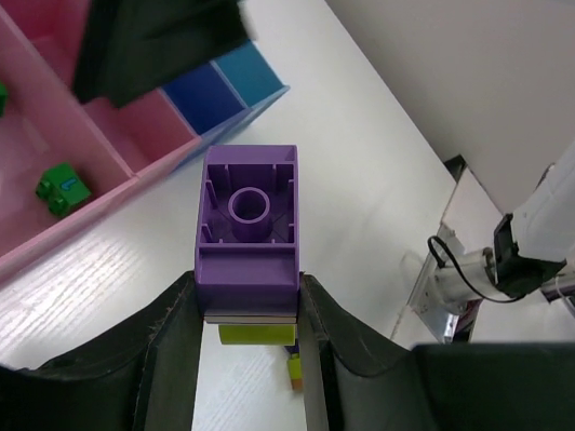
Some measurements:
Question: Checking: how far is the purple brick near <249, 229> from my camera right now? I need it in inches. Roughly is fine.
Answer: about 5 inches

Question: The spot at pixel <133, 80> vs the spot at pixel <516, 200>, which is nearer the lens?
Answer: the spot at pixel <133, 80>

Question: I want to know how far the spot at pixel <458, 205> is from the camera. I need it in inches. Roughly is fine.
Answer: about 30 inches

Question: Looking at this photo, what's the depth of the spot at pixel <410, 172>? I need it in inches. Roughly is fine.
Answer: about 28 inches

Question: Could you estimate how far the spot at pixel <406, 282> is from the camera? I need it in inches. Roughly is fine.
Answer: about 23 inches

Question: Measure how far the spot at pixel <410, 172> and the purple brick near <249, 229> are from each other. I need it in inches. Roughly is fine.
Answer: about 24 inches

